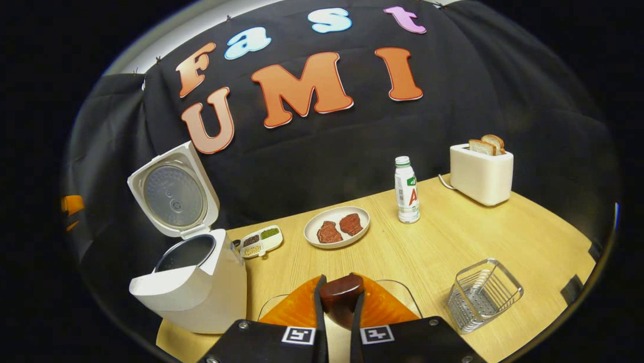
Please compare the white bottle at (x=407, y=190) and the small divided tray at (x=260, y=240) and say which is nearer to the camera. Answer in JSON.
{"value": "white bottle"}
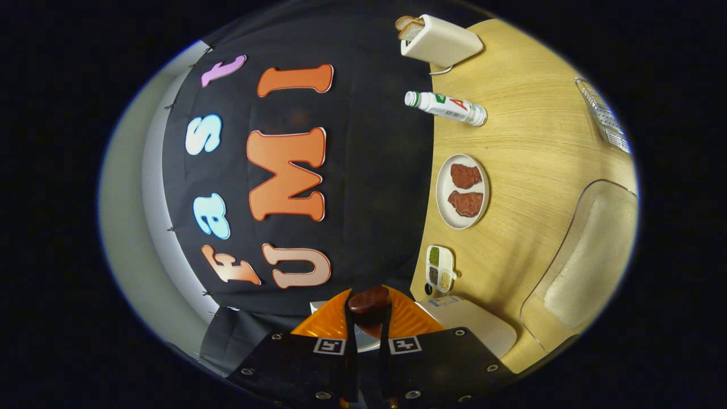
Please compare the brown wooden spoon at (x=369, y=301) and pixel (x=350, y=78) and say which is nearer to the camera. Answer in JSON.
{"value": "brown wooden spoon at (x=369, y=301)"}
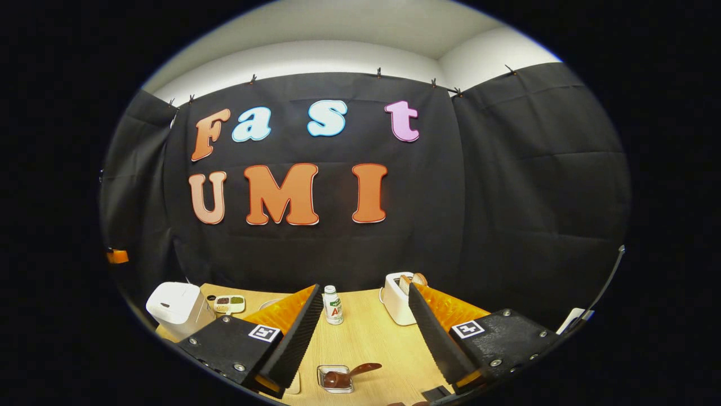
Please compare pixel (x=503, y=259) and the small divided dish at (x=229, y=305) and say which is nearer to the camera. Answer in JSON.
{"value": "small divided dish at (x=229, y=305)"}
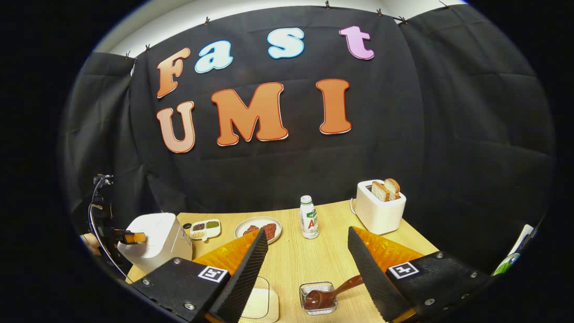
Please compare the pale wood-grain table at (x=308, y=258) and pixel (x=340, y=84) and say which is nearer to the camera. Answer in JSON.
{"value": "pale wood-grain table at (x=308, y=258)"}
